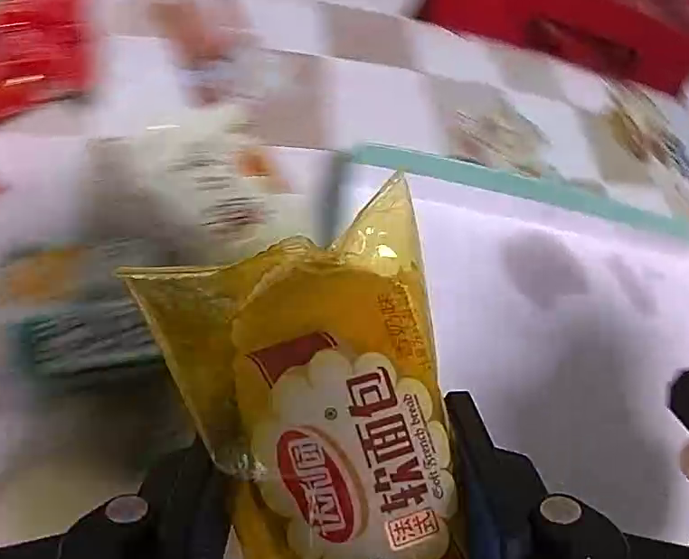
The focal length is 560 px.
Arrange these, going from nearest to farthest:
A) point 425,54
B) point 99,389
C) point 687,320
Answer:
point 99,389, point 687,320, point 425,54

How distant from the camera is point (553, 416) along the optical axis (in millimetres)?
243

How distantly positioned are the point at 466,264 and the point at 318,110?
11.2 centimetres

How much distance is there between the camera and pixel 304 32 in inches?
12.13

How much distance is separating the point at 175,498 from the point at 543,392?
0.205 meters

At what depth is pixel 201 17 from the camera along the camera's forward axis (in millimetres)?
286

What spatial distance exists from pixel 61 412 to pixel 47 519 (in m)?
0.059

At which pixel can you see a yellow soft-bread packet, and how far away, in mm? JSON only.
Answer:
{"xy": [340, 440], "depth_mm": 95}

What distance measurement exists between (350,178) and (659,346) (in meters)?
0.199

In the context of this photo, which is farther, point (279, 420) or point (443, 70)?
point (443, 70)

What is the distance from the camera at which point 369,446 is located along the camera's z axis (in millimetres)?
95

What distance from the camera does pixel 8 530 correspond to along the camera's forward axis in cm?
12.7

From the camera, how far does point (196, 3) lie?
29.0 centimetres

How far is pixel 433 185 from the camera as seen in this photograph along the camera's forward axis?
0.271 metres

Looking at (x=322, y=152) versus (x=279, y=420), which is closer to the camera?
(x=279, y=420)

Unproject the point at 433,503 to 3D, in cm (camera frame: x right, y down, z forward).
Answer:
(1.6, 3.9, 9.1)

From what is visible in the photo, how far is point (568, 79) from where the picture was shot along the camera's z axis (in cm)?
38.1

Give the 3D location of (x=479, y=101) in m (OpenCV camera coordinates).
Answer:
(0.086, -0.112, 0.333)
